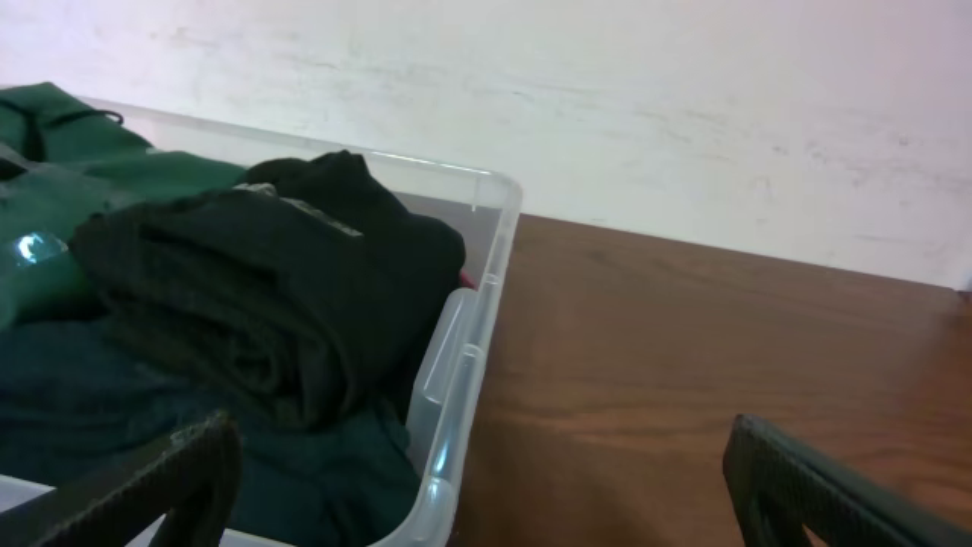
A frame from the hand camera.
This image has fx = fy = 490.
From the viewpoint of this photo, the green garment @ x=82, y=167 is 0.248 meters away.
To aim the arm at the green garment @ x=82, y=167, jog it 0.204 meters left and 0.016 meters up.
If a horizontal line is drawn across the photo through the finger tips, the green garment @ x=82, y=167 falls above it.
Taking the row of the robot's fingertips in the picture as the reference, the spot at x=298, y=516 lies below it.
